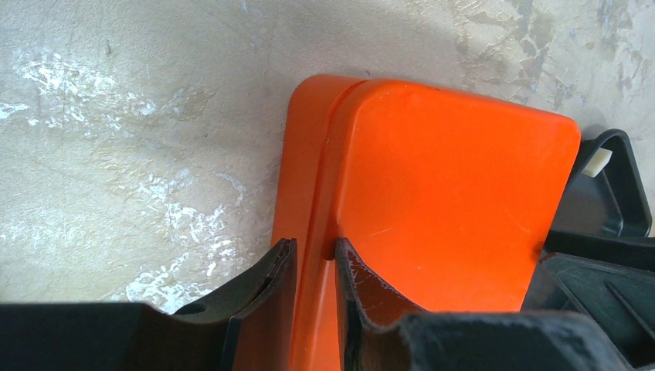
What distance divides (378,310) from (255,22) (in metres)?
0.155

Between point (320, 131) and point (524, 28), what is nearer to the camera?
point (320, 131)

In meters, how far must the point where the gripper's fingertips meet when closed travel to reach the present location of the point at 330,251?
0.009

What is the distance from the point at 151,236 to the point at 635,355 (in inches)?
11.72

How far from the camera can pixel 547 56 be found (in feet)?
0.886

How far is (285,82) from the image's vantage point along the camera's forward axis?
185 mm

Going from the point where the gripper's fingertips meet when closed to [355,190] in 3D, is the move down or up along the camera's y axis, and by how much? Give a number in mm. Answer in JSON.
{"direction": "up", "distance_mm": 24}

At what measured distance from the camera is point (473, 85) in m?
0.246

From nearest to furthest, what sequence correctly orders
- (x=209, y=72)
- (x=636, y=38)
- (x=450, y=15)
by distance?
(x=209, y=72) → (x=450, y=15) → (x=636, y=38)

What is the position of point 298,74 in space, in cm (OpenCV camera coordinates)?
(-1.9, -6.4, 18.7)

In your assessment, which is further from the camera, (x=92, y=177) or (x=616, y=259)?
(x=616, y=259)

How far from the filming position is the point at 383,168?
0.151 m

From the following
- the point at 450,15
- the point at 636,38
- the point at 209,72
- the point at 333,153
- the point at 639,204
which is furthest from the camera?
the point at 639,204

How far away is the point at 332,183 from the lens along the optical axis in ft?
0.479

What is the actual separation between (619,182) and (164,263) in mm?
464

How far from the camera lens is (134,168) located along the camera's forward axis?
0.166m

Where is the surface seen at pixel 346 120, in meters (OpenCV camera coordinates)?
(0.006, -0.028, 0.139)

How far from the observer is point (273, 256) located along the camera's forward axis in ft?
0.378

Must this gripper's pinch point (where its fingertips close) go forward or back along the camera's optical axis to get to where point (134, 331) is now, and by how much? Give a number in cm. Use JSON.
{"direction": "back", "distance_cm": 11.7}

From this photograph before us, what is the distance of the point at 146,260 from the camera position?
0.184 metres

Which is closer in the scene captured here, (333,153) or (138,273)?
(333,153)

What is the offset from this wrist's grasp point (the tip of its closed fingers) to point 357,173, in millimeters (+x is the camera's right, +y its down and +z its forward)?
(19, -32, -3)

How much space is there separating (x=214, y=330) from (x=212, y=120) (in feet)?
0.494

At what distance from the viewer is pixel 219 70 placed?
0.554ft

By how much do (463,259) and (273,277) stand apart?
146mm

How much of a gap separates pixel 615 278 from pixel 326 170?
8.08 inches

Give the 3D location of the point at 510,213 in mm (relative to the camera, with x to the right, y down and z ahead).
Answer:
(113, 16, 210)
